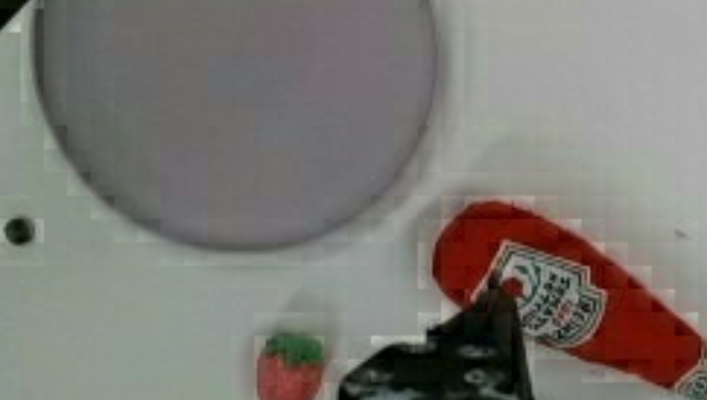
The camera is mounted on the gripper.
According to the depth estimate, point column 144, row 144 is 53.0 cm from the camera.
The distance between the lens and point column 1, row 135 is 56.2 cm.
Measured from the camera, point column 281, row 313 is 56.0 cm away.
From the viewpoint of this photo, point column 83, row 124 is 53.0 cm away.
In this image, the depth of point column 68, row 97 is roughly 53.0 cm.
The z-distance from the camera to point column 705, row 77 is 53.0 cm.
